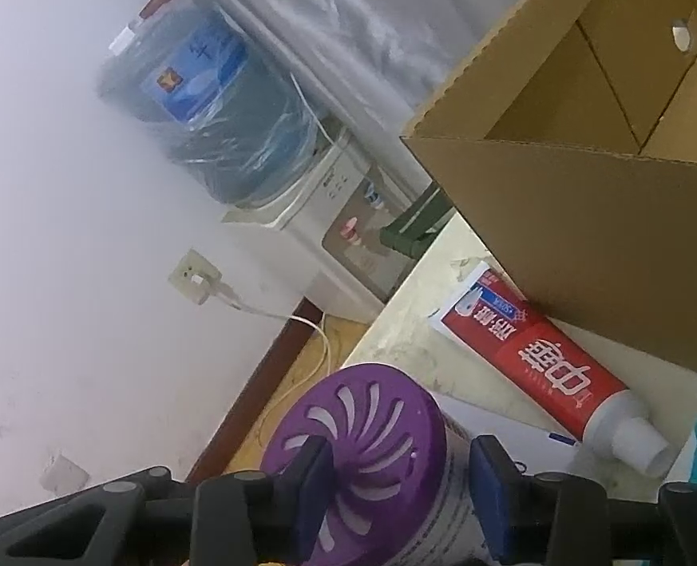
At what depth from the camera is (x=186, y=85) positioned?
0.912m

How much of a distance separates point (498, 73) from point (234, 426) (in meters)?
1.128

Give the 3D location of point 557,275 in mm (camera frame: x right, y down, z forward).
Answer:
(74, -3, 197)

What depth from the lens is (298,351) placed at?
128.7 centimetres

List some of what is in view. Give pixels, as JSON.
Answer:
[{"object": "water dispenser", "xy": [279, 179]}, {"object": "red toothpaste tube", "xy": [559, 378]}]

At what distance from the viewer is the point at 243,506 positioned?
0.269 feet

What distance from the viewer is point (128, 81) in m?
0.909

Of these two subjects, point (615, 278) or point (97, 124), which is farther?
point (97, 124)

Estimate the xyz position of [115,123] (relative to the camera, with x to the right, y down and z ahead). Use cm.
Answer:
(-42.0, -28.3, 95.6)

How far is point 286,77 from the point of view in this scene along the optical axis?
972mm

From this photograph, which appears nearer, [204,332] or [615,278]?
[615,278]

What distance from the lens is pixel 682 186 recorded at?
117 mm

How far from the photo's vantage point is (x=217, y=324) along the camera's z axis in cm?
117.6

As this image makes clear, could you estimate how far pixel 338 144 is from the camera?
3.423 ft

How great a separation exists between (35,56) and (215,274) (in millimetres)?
556

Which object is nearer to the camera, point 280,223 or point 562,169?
point 562,169

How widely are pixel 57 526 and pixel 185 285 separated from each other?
1097mm

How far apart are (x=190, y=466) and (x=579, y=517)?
1.233m
